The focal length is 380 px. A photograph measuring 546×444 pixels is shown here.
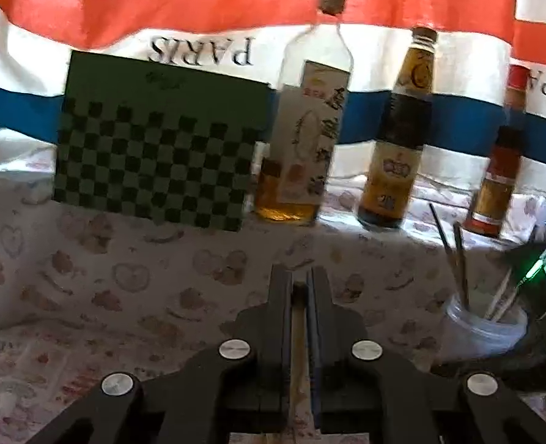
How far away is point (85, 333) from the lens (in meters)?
0.35

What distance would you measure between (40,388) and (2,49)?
1.041ft

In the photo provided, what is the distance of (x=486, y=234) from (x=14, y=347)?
0.60 m

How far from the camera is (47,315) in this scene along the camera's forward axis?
34.2 cm

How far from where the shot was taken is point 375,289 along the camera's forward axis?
40.9cm

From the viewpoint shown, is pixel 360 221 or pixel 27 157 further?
pixel 360 221

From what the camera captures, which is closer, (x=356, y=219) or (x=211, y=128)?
(x=211, y=128)

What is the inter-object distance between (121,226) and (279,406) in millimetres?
294

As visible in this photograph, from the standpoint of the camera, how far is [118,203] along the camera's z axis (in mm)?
307

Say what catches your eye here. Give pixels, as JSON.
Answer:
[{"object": "chopstick", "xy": [297, 358]}]

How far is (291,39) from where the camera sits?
1.205 feet

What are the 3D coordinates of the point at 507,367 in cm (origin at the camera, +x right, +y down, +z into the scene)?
(15.0, 10.0, 19.9)

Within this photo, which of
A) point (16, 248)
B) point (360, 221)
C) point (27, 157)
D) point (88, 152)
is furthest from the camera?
point (360, 221)

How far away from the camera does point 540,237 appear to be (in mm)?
479

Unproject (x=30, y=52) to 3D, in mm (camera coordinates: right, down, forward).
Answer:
(-253, -164, 298)

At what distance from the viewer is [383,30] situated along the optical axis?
1.233 feet

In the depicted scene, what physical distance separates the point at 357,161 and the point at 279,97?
0.14 meters

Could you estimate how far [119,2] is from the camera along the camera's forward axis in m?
0.31
